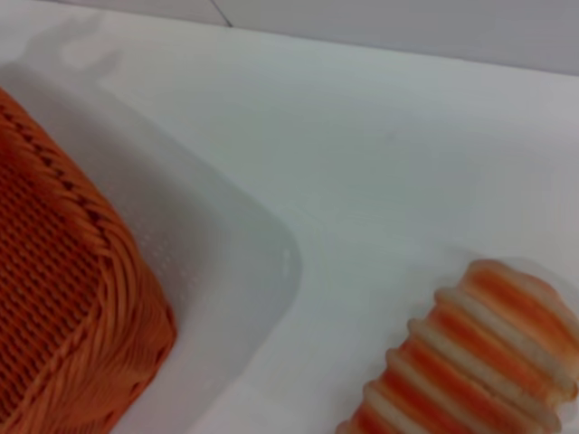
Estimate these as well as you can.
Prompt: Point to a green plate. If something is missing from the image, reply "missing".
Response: missing

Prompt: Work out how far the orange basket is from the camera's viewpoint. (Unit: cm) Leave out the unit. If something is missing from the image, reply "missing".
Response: 31.5

